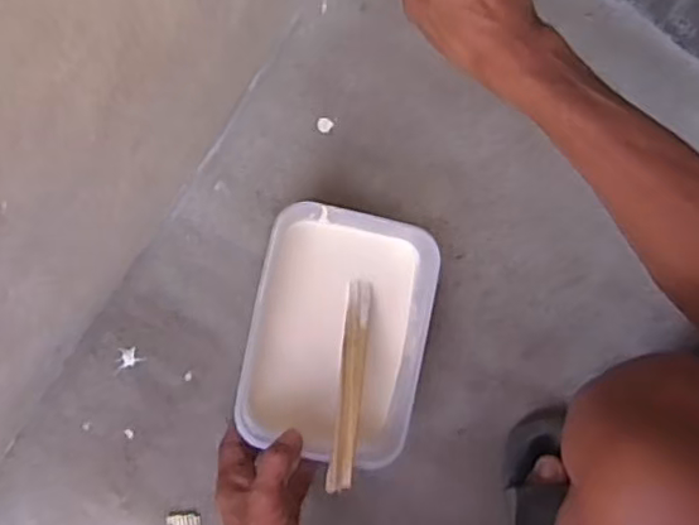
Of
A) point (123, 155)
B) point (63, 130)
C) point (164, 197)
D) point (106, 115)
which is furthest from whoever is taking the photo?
point (164, 197)

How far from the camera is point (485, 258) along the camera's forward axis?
0.67 metres

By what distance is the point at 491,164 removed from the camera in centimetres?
66.5

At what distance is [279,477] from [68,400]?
226 mm

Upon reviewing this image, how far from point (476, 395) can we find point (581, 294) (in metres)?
0.13

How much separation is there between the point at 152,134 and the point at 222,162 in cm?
19.2

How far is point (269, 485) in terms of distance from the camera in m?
0.54

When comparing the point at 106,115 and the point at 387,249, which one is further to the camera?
the point at 387,249

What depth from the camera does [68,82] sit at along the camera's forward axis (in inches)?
12.29

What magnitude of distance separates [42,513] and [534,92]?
547 mm

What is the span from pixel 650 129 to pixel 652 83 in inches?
11.43

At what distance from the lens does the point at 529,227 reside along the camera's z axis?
0.67 meters

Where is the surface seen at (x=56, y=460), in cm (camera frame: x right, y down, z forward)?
(-25.9, 17.4, 65.2)

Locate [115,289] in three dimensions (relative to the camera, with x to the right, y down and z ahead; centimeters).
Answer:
(-20.4, 2.4, 64.3)

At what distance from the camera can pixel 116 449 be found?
65.8cm

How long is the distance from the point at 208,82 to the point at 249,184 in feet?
0.53

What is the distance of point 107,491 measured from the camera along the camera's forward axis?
0.66 metres

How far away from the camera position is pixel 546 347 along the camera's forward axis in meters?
0.66

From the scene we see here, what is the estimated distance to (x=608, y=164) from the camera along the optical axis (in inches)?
16.20

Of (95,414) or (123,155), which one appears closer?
(123,155)

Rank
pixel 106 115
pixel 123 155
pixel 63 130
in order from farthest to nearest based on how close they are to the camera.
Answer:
pixel 123 155 > pixel 106 115 > pixel 63 130

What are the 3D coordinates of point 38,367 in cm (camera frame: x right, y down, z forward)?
(-23.7, 8.0, 56.2)
